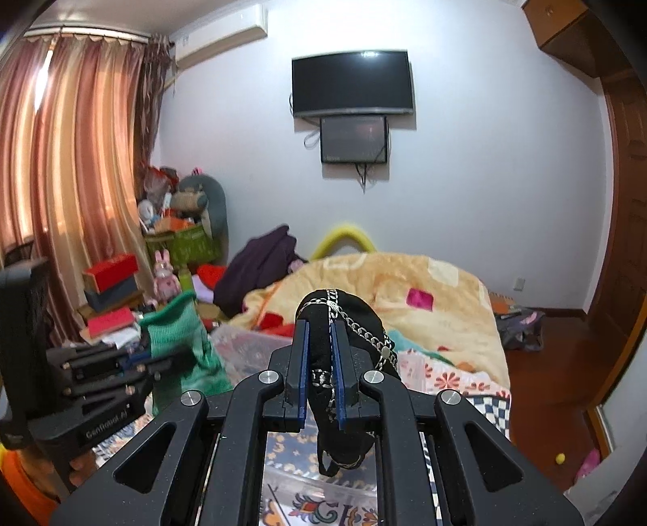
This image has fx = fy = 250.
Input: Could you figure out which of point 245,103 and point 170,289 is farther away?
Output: point 245,103
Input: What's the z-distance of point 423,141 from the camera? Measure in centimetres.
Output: 125
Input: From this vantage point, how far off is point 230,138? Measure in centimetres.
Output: 157
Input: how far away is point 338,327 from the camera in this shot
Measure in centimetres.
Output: 11
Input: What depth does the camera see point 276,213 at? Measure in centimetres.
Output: 170
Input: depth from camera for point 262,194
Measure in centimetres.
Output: 167
